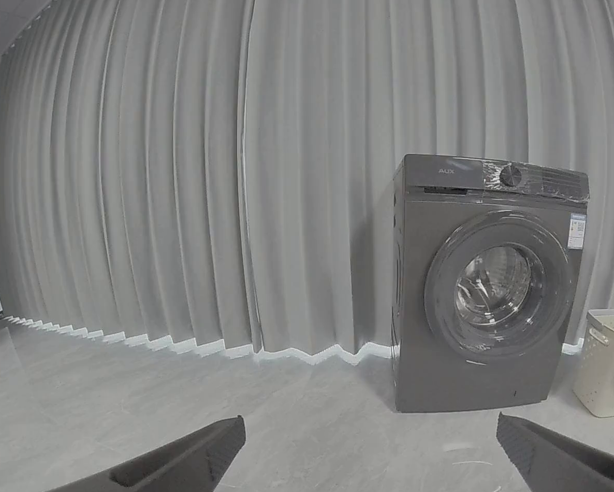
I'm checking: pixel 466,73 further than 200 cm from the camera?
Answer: No
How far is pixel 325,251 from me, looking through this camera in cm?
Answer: 119.5 cm
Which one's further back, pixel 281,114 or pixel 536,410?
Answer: Pixel 281,114
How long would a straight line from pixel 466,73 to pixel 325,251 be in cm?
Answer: 105.2 cm
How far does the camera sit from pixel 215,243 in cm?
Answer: 128.9 cm
